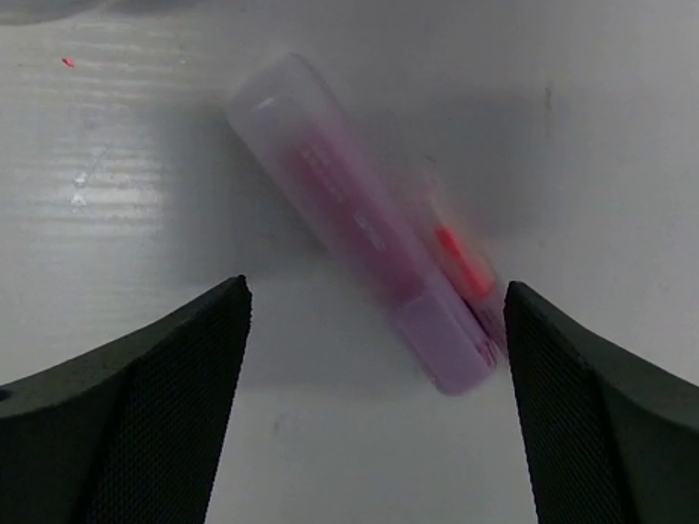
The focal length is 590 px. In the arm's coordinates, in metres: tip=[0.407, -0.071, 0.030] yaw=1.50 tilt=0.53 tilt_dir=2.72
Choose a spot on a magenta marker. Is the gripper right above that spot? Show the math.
Magenta marker: at (287, 117)
Where the gripper would land: (367, 267)
Gap right in the picture ~ -0.019 m
Gap up in the picture ~ 0.040 m
Picture right, in the arm's axes = (cos(yaw), sin(yaw)) = (cos(1.50), sin(1.50)) = (0.071, 0.997)
Picture up, in the arm's axes = (-sin(yaw), cos(yaw)) = (-0.997, 0.071)
Move = gap right * picture right + gap up * picture up = -0.019 * (0.071, 0.997) + 0.040 * (-0.997, 0.071) = (-0.041, -0.016) m
New position = tip + move = (0.407, -0.071) + (-0.041, -0.016) = (0.366, -0.087) m
Distance to move = sqrt((-0.041)**2 + (-0.016)**2) = 0.044 m
Lined up (within 0.02 m)? 0.044 >= 0.02, so no
